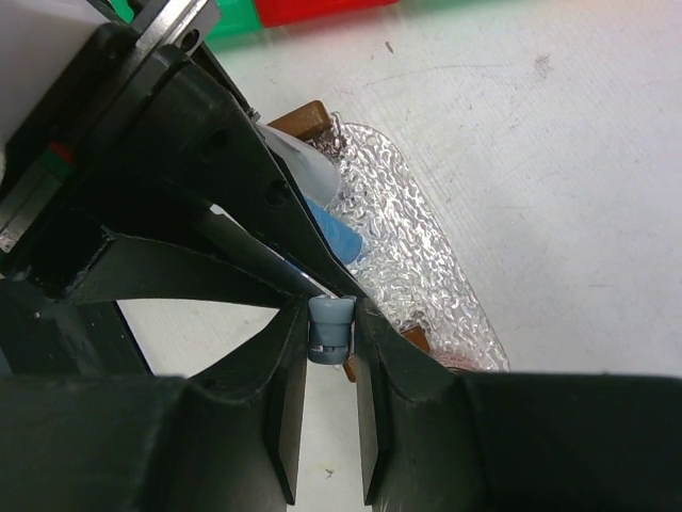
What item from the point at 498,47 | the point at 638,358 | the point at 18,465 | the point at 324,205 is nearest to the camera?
the point at 18,465

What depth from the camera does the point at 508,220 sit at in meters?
0.344

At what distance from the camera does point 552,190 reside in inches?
13.35

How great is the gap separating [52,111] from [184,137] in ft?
0.090

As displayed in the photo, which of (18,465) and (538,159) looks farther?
(538,159)

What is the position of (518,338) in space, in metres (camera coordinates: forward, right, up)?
(0.338, 0.145, -0.068)

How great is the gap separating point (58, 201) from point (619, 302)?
0.370 m

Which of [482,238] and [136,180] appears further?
[482,238]

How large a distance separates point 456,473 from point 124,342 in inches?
16.65

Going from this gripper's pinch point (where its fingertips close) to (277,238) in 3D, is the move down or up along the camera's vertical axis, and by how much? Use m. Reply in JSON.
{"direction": "up", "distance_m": 0.024}

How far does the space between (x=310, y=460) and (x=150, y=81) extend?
0.348 metres

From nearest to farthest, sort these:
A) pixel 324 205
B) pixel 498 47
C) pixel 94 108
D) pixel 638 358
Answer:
1. pixel 94 108
2. pixel 324 205
3. pixel 638 358
4. pixel 498 47

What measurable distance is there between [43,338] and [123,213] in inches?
16.14

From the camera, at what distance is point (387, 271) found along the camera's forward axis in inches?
14.09

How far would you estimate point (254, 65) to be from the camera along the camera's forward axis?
39.3cm

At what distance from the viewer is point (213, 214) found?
0.125m

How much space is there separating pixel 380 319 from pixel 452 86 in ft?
0.991

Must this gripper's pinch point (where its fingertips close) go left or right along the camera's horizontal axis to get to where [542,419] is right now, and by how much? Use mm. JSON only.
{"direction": "right", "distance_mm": 18}

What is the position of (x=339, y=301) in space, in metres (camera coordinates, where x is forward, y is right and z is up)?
(0.138, 0.000, -0.015)

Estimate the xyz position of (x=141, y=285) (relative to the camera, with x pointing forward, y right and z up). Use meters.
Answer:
(0.118, -0.056, -0.009)

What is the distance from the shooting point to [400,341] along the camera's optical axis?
0.100 meters

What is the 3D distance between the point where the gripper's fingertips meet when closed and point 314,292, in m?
0.010

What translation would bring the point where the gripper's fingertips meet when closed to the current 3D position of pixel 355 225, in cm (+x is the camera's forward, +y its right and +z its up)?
(21.6, 1.7, 4.4)

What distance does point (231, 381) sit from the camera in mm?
75

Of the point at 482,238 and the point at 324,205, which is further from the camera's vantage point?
the point at 482,238

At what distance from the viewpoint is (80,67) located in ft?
0.290

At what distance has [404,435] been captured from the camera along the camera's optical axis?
0.060 m
